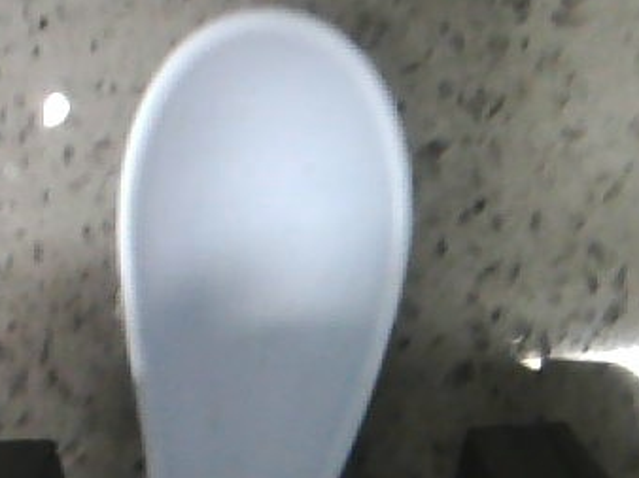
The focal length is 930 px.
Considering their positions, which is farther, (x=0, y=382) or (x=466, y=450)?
(x=0, y=382)

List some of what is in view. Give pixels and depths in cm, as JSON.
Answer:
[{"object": "pale blue-white spoon", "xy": [269, 280], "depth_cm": 11.6}]

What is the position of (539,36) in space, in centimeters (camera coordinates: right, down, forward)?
(2.9, -2.6, 12.5)

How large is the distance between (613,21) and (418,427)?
0.059 meters

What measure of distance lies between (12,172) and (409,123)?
0.184ft

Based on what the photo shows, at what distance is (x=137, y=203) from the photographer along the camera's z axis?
117 mm

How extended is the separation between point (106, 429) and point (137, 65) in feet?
0.169

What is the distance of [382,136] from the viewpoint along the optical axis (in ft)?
0.376

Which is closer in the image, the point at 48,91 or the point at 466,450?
the point at 466,450

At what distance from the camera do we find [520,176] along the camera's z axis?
12.6cm

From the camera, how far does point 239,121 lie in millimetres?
115

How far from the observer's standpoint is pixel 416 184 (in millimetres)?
126

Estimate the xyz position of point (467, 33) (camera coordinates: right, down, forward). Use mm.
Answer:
(19, -27, 125)

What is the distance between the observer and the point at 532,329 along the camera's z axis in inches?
4.90

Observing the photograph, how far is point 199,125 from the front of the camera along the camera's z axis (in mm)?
116

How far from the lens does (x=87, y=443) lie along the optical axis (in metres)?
0.131
